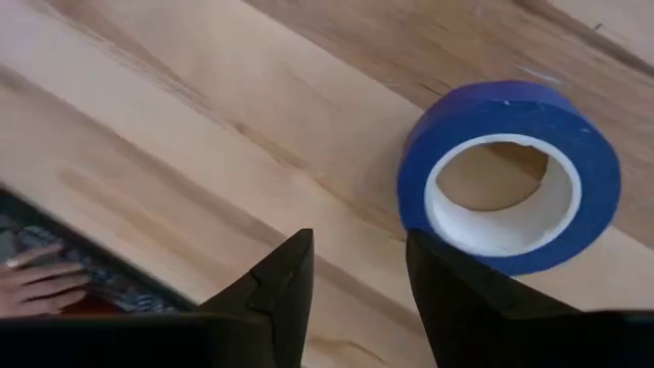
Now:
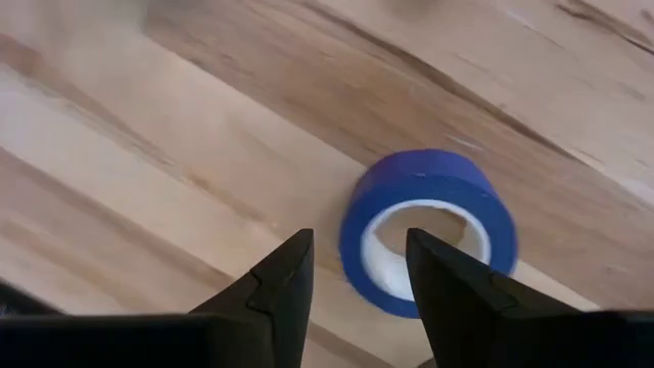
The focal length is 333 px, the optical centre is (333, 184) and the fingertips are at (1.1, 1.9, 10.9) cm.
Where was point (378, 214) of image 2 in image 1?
[444, 156]
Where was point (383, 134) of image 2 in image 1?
[443, 68]
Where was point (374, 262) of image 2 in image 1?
[438, 214]
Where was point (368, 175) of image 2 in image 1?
[426, 115]
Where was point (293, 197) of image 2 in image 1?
[340, 144]
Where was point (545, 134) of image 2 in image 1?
[652, 60]
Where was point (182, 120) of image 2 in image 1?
[222, 59]
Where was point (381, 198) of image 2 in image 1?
[448, 137]
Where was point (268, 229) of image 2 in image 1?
[312, 179]
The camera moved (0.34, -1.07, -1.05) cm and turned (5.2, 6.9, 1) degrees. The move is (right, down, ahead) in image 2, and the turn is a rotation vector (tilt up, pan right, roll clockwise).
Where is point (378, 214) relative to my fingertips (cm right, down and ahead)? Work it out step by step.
In image 1: (444, 156)
Lens distortion: small
With the camera's turn undone = (444, 156) rotated by (-5.2, -6.9, -1) degrees = (400, 185)
Parallax in y = 185 - 214 = -29 px
Pixels from centre = 185 - 184 = 1 px
Depth = (focal length × move down - pixels from centre × move ahead) / parallax = (333 × (-1.07) - 1 × (-1.05)) / (-29) = (-356.31 - (-1.05)) / (-29) = -355.26 / (-29) = 12.3 cm
Right of the camera = (x - centre x) × depth / focal length = (378 - 333) × 12.3 / 333 = 1.7 cm
Down from the camera = (y - centre y) × depth / focal length = (214 - 184) × 12.3 / 333 = 1.1 cm
Offset = (right, down, depth) - fingertips = (1.7, 1.1, 12.3) - (1.1, 1.9, 10.9) = (0.6, -0.8, 1.4) cm
Would the fingertips close on that exact spot? maybe
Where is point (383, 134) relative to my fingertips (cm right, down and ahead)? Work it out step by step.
In image 1: (443, 68)
Lens distortion: small
With the camera's turn undone = (443, 68) rotated by (-5.2, -6.9, -1) degrees = (396, 103)
Parallax in y = 103 - 134 = -31 px
Pixels from centre = 103 - 184 = -81 px
Depth = (focal length × move down - pixels from centre × move ahead) / parallax = (333 × (-1.07) - (-81) × (-1.05)) / (-31) = (-356.31 - 85.05) / (-31) = -441.36 / (-31) = 14.2 cm
Right of the camera = (x - centre x) × depth / focal length = (383 - 333) × 14.2 / 333 = 2.1 cm
Down from the camera = (y - centre y) × depth / focal length = (134 - 184) × 14.2 / 333 = -2.1 cm
Offset = (right, down, depth) - fingertips = (2.1, -2.1, 14.2) - (1.1, 1.9, 10.9) = (1.0, -4.0, 3.3) cm
Would the fingertips close on that exact spot? no
